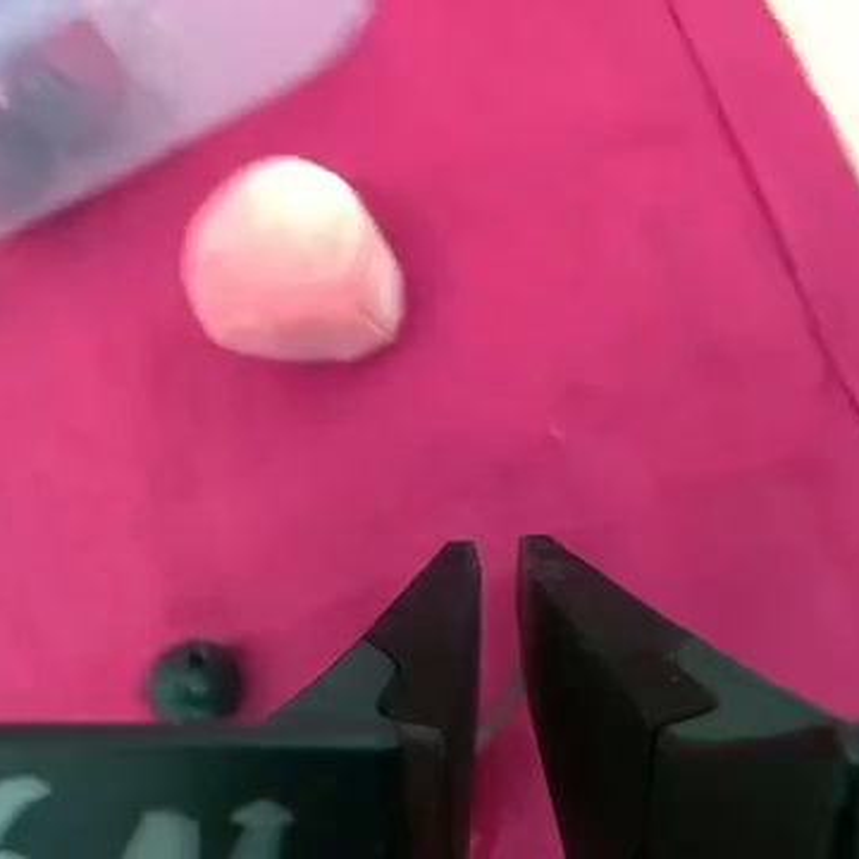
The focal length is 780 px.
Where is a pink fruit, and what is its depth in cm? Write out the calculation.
Position in the image: (289, 258)
Edge pixels: (182, 260), (394, 260)
Size in the image = 394 − 182 = 212 px
Physical size ≈ 3.2 cm
Depth = focal length × physical size / size in the image = 780 × 3.2 / 212 = 11.8 cm
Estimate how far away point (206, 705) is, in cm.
12.3
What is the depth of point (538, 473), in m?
0.121
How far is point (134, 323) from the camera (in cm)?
14.0
